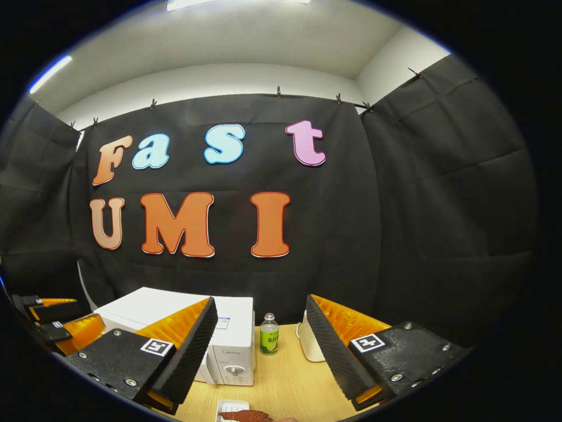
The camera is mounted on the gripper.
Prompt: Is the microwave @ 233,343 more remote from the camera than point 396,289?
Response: No

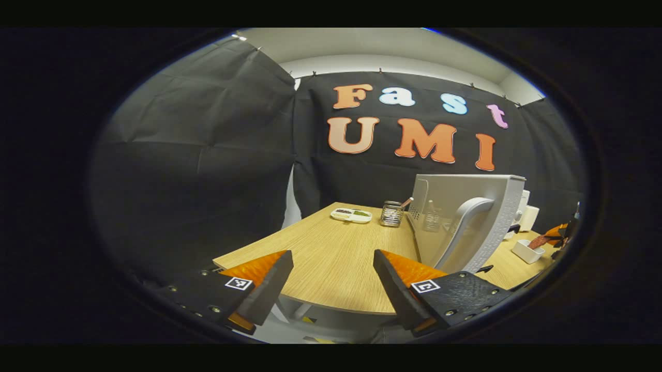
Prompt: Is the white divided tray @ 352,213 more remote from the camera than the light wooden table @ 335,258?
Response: Yes

